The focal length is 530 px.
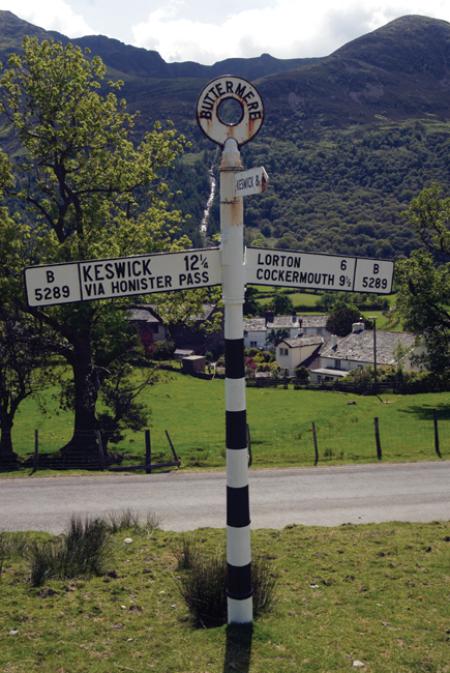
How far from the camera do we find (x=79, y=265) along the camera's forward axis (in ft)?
14.6

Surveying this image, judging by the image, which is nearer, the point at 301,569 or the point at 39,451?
the point at 301,569

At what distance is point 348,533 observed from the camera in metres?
9.43

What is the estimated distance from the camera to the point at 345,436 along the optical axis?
86.6ft

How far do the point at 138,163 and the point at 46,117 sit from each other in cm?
388

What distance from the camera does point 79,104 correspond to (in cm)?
2017

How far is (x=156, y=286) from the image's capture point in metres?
4.78

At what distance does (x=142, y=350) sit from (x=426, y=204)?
899 inches

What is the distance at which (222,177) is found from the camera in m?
4.88

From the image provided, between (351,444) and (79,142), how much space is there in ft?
54.7

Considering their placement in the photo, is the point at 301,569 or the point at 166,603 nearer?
the point at 166,603

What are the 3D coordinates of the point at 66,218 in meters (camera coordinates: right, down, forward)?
(-6.28, -4.66, 20.89)

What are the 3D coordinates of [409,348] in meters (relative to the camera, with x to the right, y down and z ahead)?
(14.25, 0.92, 40.75)

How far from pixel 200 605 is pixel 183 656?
0.83 meters

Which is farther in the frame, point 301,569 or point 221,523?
point 221,523

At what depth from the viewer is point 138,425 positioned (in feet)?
73.6

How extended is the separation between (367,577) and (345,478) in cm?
896

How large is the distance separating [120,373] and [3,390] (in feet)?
14.9

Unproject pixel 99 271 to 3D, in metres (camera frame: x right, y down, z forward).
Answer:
(-1.08, -0.56, 4.56)

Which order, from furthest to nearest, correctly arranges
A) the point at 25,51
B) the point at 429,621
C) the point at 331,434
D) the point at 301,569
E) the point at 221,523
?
the point at 331,434, the point at 25,51, the point at 221,523, the point at 301,569, the point at 429,621

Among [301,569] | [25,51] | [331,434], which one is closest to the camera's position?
[301,569]

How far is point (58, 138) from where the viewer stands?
64.3 feet

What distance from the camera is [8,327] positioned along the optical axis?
19.3m
